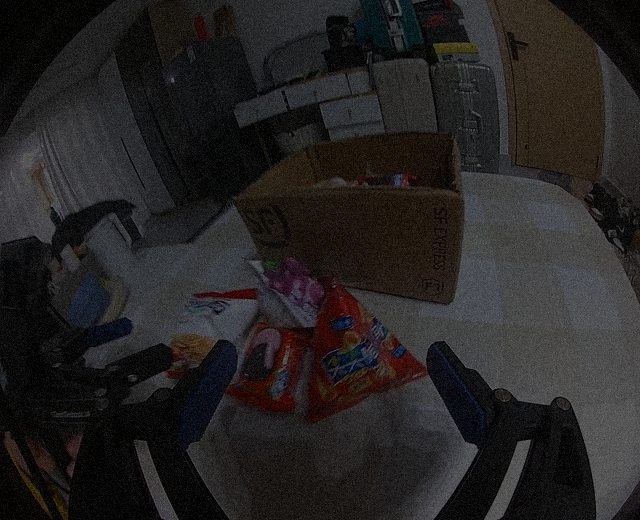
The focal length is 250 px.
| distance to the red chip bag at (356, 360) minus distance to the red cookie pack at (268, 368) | -3.4cm |
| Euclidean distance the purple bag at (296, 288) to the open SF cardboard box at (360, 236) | 6.8cm |
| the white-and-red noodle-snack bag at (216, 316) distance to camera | 20.7cm |
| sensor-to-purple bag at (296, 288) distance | 19.8cm |
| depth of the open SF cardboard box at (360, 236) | 20.2cm |
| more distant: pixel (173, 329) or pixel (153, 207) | Pixel (153, 207) |
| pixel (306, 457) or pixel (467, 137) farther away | Pixel (467, 137) |
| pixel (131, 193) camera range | 255.7cm |
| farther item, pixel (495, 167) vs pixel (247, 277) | Pixel (495, 167) |
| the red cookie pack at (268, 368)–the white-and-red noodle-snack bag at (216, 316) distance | 7.2cm |
